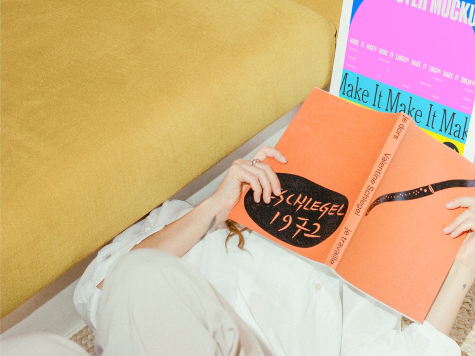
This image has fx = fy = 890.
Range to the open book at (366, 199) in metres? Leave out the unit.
1.22
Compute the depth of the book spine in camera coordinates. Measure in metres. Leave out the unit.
1.22
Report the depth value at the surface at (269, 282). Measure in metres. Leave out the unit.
1.33
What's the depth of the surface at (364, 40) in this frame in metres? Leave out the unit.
1.47
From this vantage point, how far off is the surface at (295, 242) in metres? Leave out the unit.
1.25
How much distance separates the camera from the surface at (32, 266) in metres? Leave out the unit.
1.29
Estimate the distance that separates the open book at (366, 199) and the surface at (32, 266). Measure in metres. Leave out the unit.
0.49
